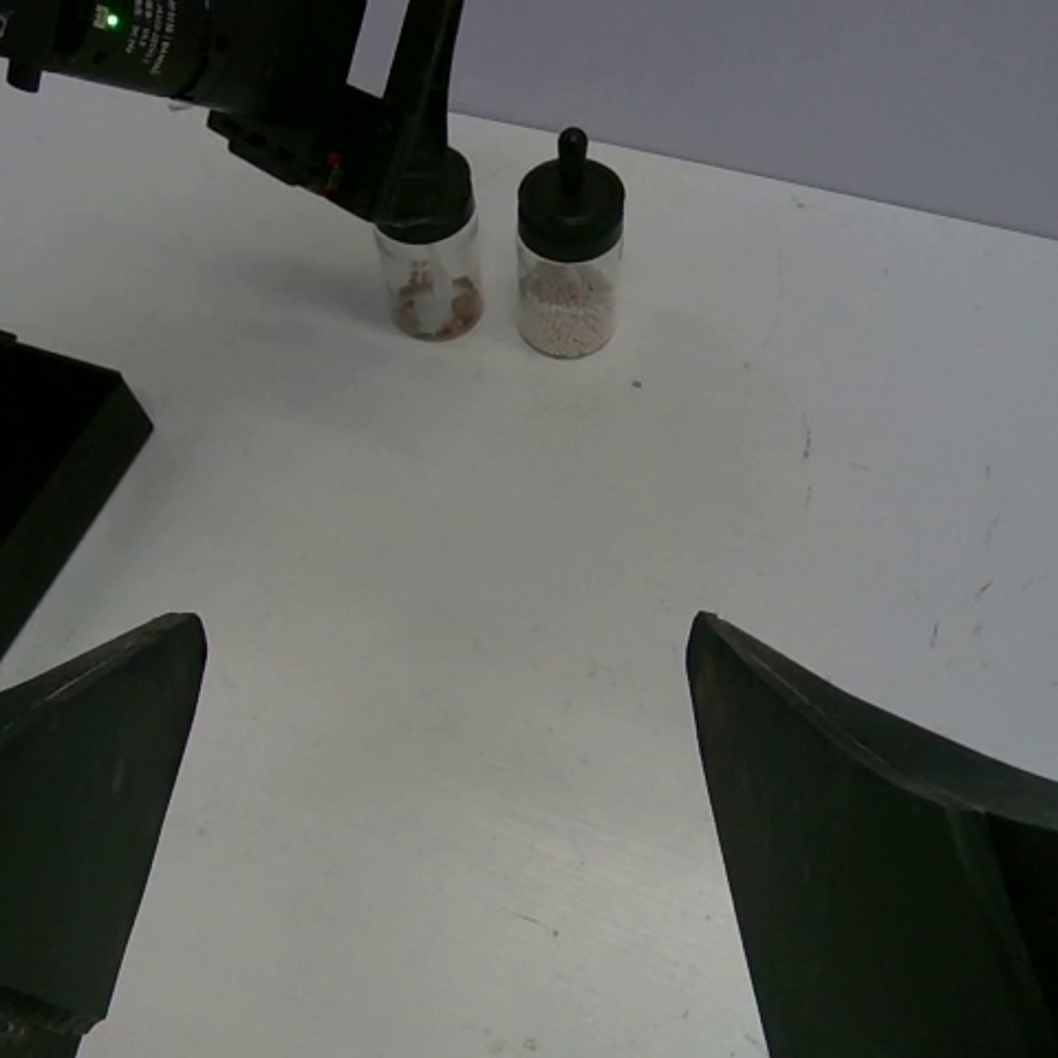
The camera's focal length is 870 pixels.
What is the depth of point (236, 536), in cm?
52.1
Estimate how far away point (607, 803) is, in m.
0.435
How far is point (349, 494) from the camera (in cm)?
53.0
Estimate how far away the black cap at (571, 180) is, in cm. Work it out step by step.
Real size ≈ 7.0 cm
Edge pixels: (571, 128), (571, 261)
Size in pixels = 261 − 128 = 133 px
Distance from the camera = focal length × real size / size in pixels = 870 × 7.0 / 133 = 45.8 cm
